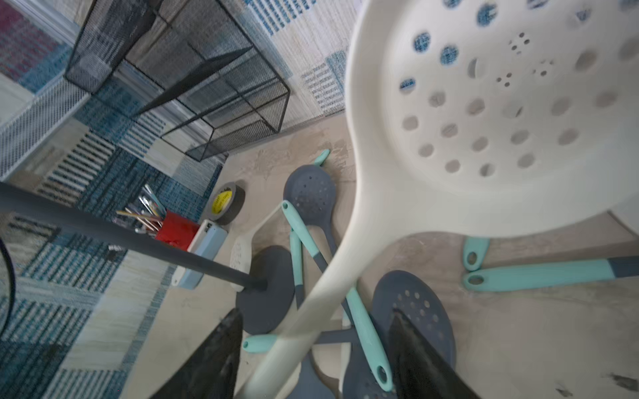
Question: The cream stem at [332, 287] is how far from the surface at [402, 68]? (Unit: millimeters)
Answer: 76 mm.

Question: Say the depth of the cream stem at [332, 287]. (Unit: millimeters)
Answer: 83 mm.

Question: Work out how far the surface at [238, 259] is from the camera's viewpoint. (Unit: millimeters)
Answer: 415 mm.

Question: What's the depth of the surface at [210, 344] in this frame? (Unit: millimeters)
Answer: 74 mm.

